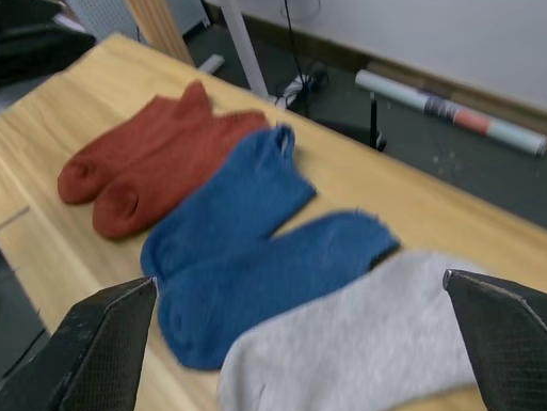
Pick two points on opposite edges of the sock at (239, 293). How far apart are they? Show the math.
Physical size: about 16.8 cm
Opposite edges: (166, 342), (363, 213)
Size in pixels = sqrt((363 - 166)^2 + (342 - 213)^2) = 235 px
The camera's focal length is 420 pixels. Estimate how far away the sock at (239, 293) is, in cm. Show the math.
Distance from the camera = focal length * physical size / size in pixels = 420 * 16.8 / 235 = 30.0 cm
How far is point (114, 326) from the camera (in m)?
0.077
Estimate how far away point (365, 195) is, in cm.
32.8
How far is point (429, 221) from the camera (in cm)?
30.0
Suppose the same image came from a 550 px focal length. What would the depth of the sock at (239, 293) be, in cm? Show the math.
Distance from the camera = focal length * physical size / size in pixels = 550 * 16.8 / 235 = 39.3 cm
